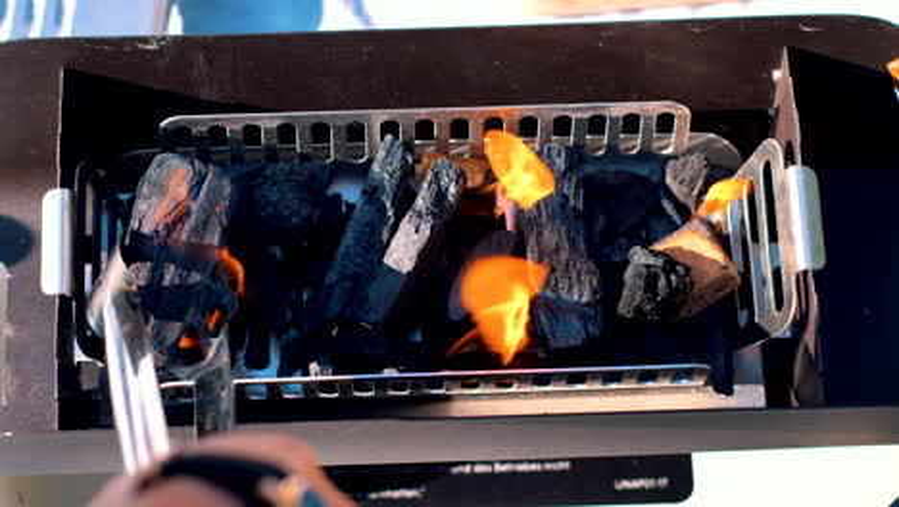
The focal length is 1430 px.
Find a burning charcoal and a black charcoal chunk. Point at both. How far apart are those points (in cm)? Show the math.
Burning charcoal: at (179, 250), depth ~ 55.8 cm
Black charcoal chunk: at (364, 239), depth ~ 57.2 cm
Gap across the image ~ 7.1 cm
Depth gap = 57.2 - 55.8 = 1.4 cm
Straight-line distance = sqrt(gap across the image**2 + depth gap**2) = sqrt(7.1**2 + 1.4**2) = 7.2 cm
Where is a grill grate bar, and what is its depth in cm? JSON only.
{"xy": [483, 383], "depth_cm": 57.6}
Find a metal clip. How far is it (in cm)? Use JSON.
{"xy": [56, 242], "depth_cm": 54.7}
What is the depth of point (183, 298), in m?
0.55
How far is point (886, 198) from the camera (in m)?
0.58
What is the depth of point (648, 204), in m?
0.61
